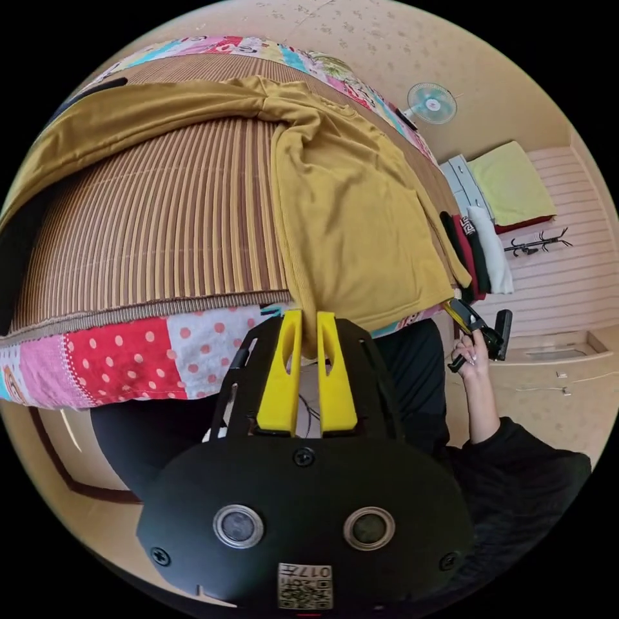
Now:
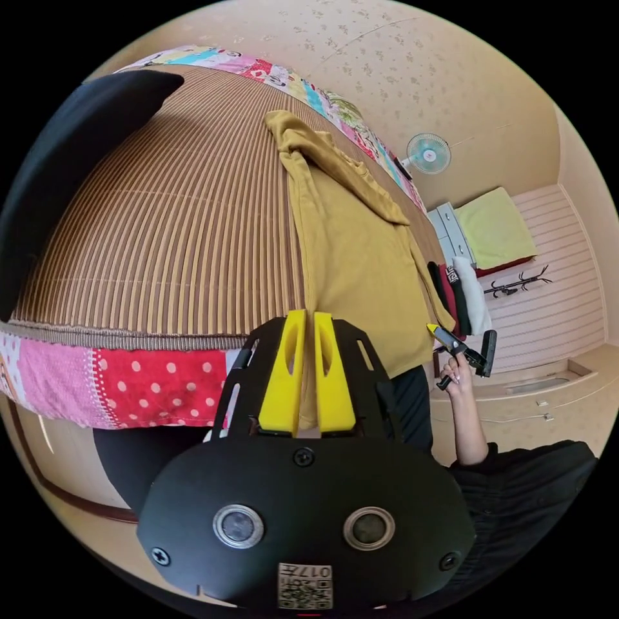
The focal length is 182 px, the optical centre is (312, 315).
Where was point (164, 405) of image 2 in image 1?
[122, 379]
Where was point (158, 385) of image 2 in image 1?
[111, 359]
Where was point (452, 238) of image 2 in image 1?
[468, 192]
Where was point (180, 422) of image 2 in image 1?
[144, 395]
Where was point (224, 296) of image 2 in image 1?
[163, 259]
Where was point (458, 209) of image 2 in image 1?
[471, 161]
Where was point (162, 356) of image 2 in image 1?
[111, 330]
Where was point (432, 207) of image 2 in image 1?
[444, 160]
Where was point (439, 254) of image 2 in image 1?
[452, 205]
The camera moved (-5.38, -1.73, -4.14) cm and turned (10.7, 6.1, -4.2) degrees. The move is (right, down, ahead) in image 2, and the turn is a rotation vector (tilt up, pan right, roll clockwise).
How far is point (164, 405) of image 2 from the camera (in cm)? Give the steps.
In image 1: (122, 379)
Lens distortion: too large to triangulate
Depth by eye ≈ 11.1 cm
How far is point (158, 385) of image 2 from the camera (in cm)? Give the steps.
In image 1: (111, 359)
Lens distortion: too large to triangulate
Depth by eye ≈ 10.6 cm
